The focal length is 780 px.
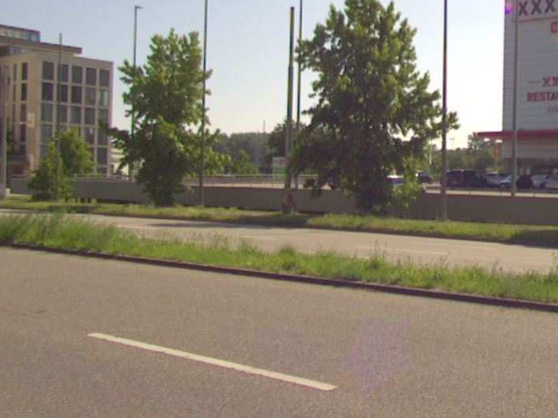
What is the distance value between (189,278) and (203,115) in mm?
33113

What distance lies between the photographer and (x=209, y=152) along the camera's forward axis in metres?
45.5

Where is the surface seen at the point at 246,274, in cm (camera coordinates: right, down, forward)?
(-42, 90, 1141)

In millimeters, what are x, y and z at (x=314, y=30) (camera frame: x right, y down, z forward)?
(1650, -7946, 35466)

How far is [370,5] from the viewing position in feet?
116

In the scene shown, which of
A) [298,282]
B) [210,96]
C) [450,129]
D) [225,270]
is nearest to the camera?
[298,282]

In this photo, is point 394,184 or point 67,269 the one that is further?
point 394,184

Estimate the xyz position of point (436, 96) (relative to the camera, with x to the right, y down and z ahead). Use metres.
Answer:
(7.22, -4.99, 34.93)

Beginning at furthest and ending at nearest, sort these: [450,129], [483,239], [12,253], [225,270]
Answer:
[450,129], [483,239], [12,253], [225,270]

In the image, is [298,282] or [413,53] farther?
[413,53]

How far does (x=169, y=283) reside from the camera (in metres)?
11.0

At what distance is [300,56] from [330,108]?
3204 millimetres

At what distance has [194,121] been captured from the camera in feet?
152

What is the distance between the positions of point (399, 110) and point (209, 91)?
16013mm

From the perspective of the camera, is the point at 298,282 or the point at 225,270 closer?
the point at 298,282

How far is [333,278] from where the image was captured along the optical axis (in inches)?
411

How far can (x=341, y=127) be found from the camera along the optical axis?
34.9 m

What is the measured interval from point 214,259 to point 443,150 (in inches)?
804

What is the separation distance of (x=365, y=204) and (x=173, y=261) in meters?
22.9

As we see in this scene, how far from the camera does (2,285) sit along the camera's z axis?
1135 cm

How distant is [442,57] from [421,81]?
13.2 feet

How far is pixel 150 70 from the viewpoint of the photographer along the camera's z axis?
1938 inches

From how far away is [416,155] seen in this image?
33983 mm
